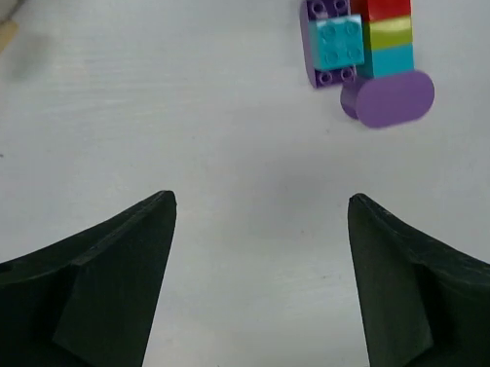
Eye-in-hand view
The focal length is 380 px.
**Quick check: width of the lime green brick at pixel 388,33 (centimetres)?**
1.9 centimetres

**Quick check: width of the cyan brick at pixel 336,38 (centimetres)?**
3.5 centimetres

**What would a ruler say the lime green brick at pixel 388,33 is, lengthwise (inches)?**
1.3 inches

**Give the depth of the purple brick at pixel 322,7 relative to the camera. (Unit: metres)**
0.255 metres

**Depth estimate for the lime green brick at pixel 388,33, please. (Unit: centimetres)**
26.1 centimetres

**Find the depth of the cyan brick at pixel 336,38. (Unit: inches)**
9.8 inches

